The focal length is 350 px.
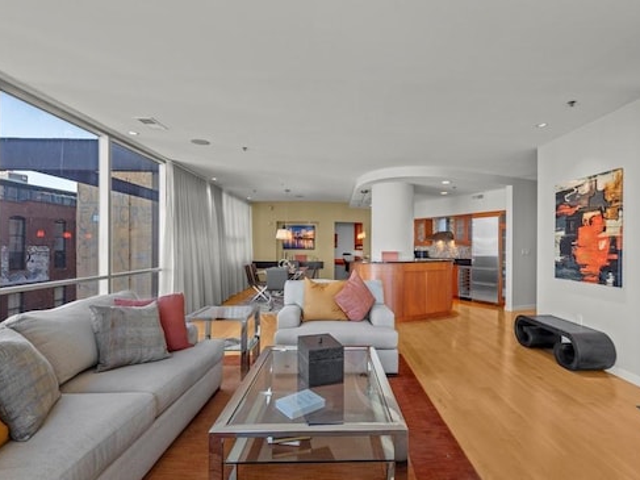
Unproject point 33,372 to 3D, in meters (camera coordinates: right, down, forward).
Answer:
(-1.31, 0.61, 1.67)

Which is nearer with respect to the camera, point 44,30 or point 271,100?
point 44,30

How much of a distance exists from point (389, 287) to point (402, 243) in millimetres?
1359

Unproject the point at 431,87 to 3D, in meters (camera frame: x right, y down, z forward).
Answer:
(0.99, -1.33, 3.08)

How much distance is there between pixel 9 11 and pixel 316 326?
10.1ft

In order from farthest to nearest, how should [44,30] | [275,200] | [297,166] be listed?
[275,200]
[297,166]
[44,30]

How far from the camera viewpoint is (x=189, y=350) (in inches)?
108

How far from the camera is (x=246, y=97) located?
11.2 feet

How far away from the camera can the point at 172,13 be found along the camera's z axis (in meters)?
2.22

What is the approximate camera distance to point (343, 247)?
12.9 meters

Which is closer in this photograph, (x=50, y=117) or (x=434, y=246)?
(x=50, y=117)

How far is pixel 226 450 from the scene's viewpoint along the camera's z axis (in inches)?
73.1

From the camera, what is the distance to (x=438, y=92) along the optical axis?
3.19 meters

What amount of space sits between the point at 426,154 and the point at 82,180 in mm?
4561

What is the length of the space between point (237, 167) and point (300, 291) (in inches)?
132

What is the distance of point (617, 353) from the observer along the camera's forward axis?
10.8 ft

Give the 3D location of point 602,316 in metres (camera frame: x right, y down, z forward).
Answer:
(3.01, 0.82, 3.51)

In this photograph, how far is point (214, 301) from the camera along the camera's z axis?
300 inches

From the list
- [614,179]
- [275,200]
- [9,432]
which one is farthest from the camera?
[275,200]

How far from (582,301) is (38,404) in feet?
15.7

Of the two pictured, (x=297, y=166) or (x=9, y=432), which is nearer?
(x=9, y=432)

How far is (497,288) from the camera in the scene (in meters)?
7.23

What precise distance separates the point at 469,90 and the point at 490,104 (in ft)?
1.50
